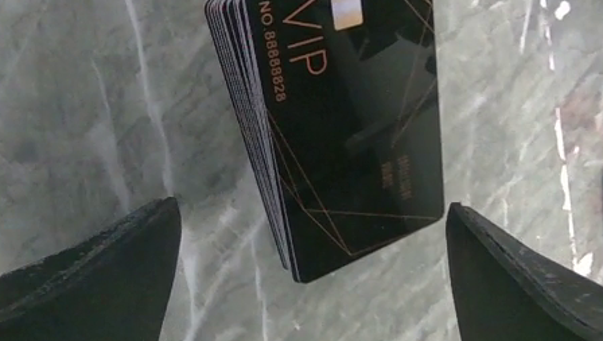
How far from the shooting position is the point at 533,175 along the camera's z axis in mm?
223

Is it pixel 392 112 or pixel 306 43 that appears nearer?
pixel 306 43

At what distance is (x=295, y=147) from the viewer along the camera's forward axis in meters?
0.15

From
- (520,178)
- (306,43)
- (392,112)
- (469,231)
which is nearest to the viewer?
(469,231)

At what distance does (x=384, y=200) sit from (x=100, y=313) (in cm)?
9.5

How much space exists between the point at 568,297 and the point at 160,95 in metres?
0.10

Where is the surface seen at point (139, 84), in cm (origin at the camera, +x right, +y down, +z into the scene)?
(-3.9, -2.1, 14.1)

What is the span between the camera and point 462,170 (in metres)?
0.20

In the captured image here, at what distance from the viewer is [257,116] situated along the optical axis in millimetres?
148

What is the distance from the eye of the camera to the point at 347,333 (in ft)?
0.67

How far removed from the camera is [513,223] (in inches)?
8.95

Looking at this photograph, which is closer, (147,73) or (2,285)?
(2,285)

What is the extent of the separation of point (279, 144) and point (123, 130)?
3.8 cm

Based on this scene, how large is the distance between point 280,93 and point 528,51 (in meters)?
0.10

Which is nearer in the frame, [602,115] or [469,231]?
[469,231]

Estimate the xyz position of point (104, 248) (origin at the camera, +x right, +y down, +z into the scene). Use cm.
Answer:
(-3.6, 1.4, 10.9)

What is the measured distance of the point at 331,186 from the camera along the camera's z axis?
6.42 inches

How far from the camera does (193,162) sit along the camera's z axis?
15.5 cm

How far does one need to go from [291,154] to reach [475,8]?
8.0 centimetres

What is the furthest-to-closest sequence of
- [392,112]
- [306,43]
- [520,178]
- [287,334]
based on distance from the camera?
[520,178]
[287,334]
[392,112]
[306,43]

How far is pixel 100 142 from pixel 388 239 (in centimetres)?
8.9

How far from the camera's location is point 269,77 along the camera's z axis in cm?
14.2

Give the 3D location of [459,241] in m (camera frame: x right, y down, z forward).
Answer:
(0.037, 0.016, 0.133)
